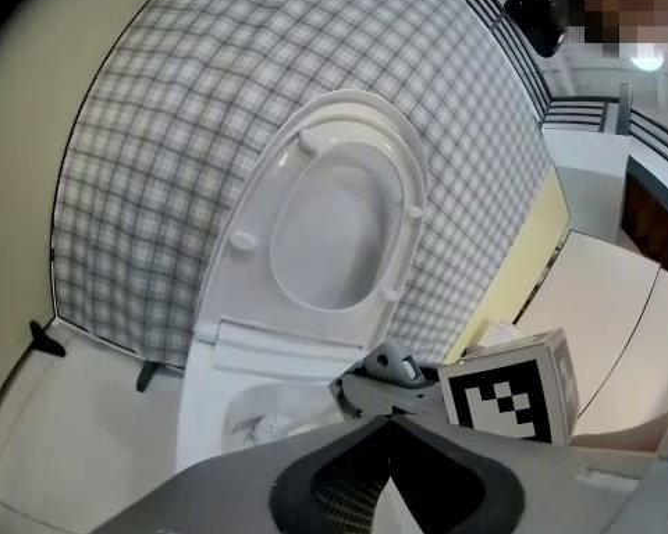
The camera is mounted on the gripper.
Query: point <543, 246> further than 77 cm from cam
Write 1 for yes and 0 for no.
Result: 1
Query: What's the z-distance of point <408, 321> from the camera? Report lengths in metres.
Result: The z-distance from the camera to point <408, 321> is 0.87 m.
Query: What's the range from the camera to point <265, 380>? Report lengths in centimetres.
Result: The estimated depth of point <265, 380> from the camera is 31 cm.
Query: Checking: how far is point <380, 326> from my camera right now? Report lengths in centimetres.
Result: Seen from the camera, point <380, 326> lies at a depth of 45 cm.
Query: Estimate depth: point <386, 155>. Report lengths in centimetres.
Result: The distance from the camera to point <386, 155> is 37 cm.
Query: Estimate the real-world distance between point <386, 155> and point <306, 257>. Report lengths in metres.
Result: Going straight from point <386, 155> to point <306, 257> covers 0.24 m.
